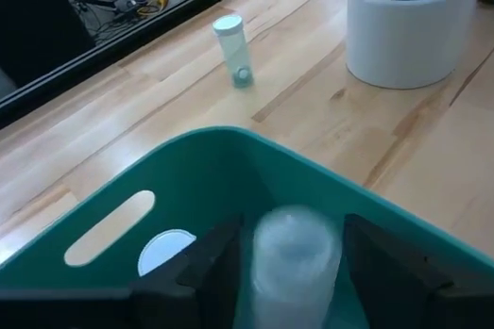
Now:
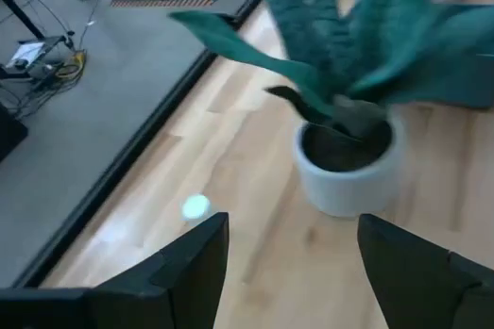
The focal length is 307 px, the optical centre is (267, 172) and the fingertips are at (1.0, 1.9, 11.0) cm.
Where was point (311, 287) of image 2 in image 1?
[323, 134]
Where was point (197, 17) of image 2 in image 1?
out of view
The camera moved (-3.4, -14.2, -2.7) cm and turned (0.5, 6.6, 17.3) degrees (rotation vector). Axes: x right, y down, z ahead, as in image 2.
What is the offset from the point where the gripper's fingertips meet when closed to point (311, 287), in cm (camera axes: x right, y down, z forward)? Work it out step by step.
In image 1: (323, 134)
Lens distortion: small
With the camera's turn undone = (323, 134) rotated by (-0.5, -6.6, -17.3) degrees = (274, 128)
Disparity in y = 128 − 287 = -159 px
Pixels from centre = 128 − 172 = -44 px
Depth = (focal length × move down − pixels from centre × move ahead) ÷ disparity = (307 × (-14.2) − (-44) × (-2.7)) ÷ (-159) = (-4359.4 − 118.8) ÷ (-159) = -4478.2 ÷ (-159) = 28.2 cm
Right of the camera = (x − centre x) × depth ÷ focal length = (311 − 267) × 28.2 ÷ 307 = 4.0 cm
Down from the camera = (y − centre y) × depth ÷ focal length = (287 − 172) × 28.2 ÷ 307 = 10.6 cm
From the fingertips = (right, down, depth) − fingertips = (4.0, 10.6, 28.2) − (1.0, 1.9, 11.0) = (3.0, 8.7, 17.2) cm
Between the fingers? no
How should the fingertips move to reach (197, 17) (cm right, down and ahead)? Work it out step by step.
In image 1: out of view, so can't triangulate
Depth by eye ≈ 17.1 cm
Right of the camera = (x − centre x) × depth ÷ focal length = (197 − 267) × 17.1 ÷ 307 = -3.9 cm
Down from the camera = (y − centre y) × depth ÷ focal length = (17 − 172) × 17.1 ÷ 307 = -8.6 cm
From the fingertips = (right, down, depth) − fingertips = (-3.9, -8.6, 17.1) − (1.0, 1.9, 11.0) = (-4.9, -10.5, 6.1) cm
Between the fingers? no
